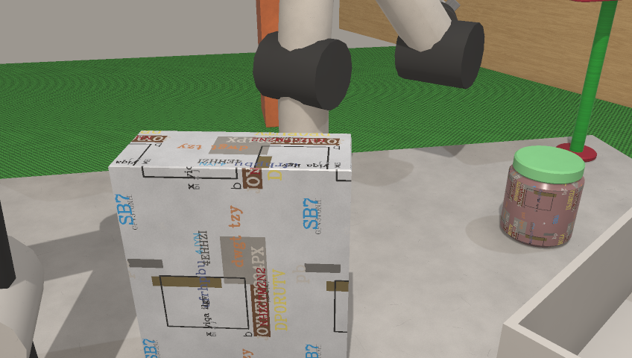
The jar at (x=542, y=195) sits 57.6cm from the camera.
From where the picture was taken, the box at (x=237, y=242) is about 37.1cm away.
A straight line from the spot at pixel (x=375, y=120) to the jar at (x=542, y=195) would be 268.9cm long.
distance from the spot at pixel (x=428, y=117) to the box at (x=237, y=242) is roughly 302.8cm
